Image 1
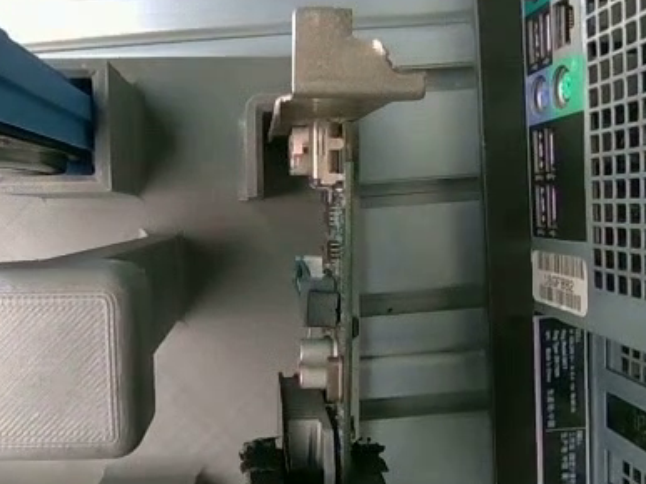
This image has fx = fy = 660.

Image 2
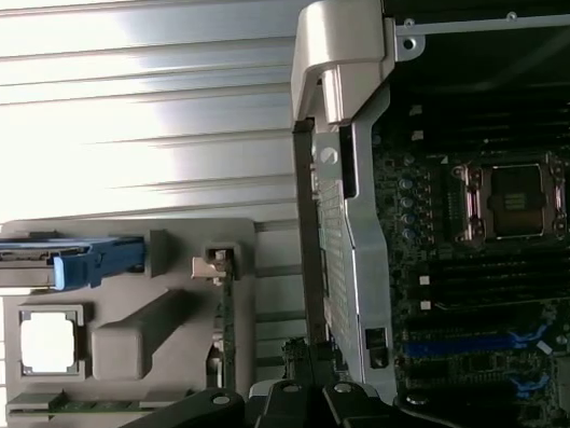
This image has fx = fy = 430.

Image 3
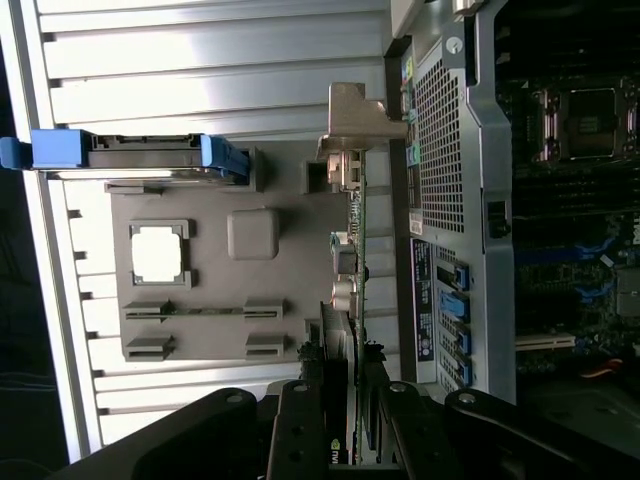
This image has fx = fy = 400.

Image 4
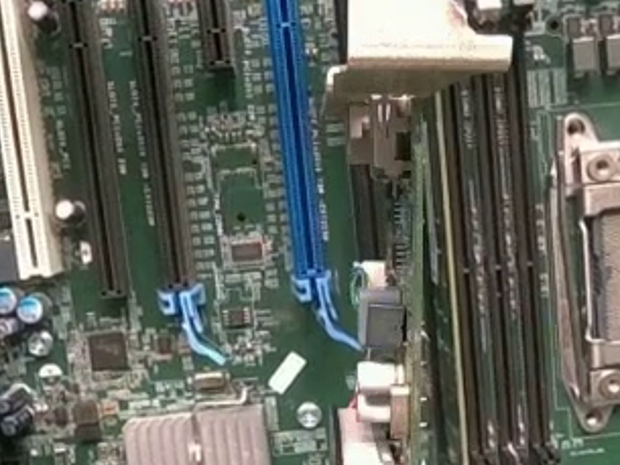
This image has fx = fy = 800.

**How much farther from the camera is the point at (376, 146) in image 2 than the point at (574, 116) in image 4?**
10.0 centimeters

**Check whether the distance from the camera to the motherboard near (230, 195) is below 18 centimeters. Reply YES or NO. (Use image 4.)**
NO

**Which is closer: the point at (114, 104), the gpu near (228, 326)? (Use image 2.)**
the gpu near (228, 326)

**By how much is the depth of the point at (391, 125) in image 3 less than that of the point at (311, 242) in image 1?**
10.8 centimeters

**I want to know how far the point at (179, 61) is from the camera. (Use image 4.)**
25.0 centimeters

